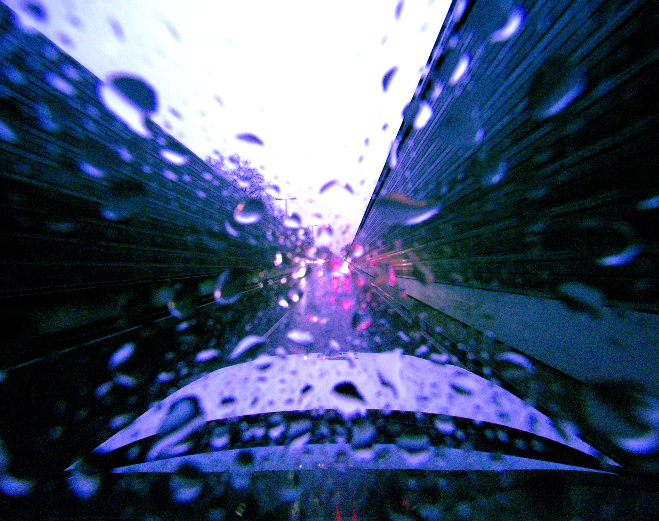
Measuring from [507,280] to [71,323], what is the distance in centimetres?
825

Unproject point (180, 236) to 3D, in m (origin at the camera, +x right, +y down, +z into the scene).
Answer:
(-5.61, -0.80, 9.01)

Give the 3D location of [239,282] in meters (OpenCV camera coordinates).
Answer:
(-5.19, 1.29, 13.58)

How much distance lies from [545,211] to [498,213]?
90 cm

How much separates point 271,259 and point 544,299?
19336 millimetres

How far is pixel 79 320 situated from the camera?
207 inches

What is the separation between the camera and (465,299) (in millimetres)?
5055

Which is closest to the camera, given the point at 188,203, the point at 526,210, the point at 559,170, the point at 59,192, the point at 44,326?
the point at 559,170

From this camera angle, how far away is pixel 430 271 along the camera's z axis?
23.3ft

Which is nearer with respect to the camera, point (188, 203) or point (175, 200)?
point (175, 200)

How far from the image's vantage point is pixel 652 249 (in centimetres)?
203

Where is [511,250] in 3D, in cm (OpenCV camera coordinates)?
(262, -12, 363)

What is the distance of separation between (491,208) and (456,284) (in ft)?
6.18

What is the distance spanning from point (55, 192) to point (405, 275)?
393 inches

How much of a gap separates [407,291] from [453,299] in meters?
3.82

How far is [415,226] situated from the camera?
26.9 feet

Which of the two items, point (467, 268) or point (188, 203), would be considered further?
point (188, 203)

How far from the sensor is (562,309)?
2.83 m

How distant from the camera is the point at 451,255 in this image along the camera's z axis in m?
5.71

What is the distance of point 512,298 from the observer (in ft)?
11.9

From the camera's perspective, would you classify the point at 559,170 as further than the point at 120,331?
No

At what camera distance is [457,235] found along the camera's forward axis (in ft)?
17.6

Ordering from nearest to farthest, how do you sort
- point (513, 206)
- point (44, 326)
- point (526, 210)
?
point (526, 210), point (513, 206), point (44, 326)
